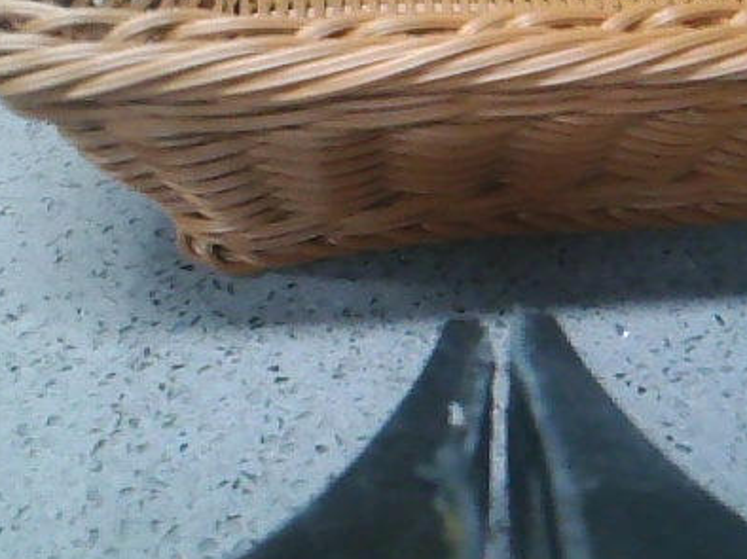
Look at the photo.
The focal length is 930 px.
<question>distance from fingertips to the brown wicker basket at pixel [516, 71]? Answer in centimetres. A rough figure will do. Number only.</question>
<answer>6</answer>
